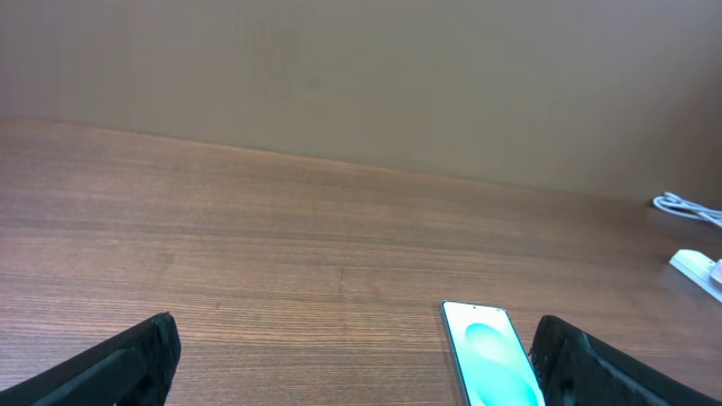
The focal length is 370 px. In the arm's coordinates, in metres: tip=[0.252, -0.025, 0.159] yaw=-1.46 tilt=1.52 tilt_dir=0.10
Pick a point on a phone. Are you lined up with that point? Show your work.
Phone: pixel (494, 370)
Going straight down, the gripper lands: below the image
Offset right in the image: about 0.152 m
Offset up in the image: about 0.132 m
Image right, in the arm's axes = (cos(yaw), sin(yaw)) = (cos(-1.46), sin(-1.46)) = (0.111, -0.994)
Image up, in the arm's axes = (-sin(yaw), cos(yaw)) = (0.994, 0.111)
Move = offset right * image right + offset up * image up = 0.152 * (0.111, -0.994) + 0.132 * (0.994, 0.111) = (0.148, -0.136) m
New position = tip + move = (0.252, -0.025) + (0.148, -0.136) = (0.400, -0.161) m
Length of the move = sqrt(0.148^2 + (-0.136)^2) = 0.201 m
Lined up (within 0.02 m)? 0.201 >= 0.02, so no
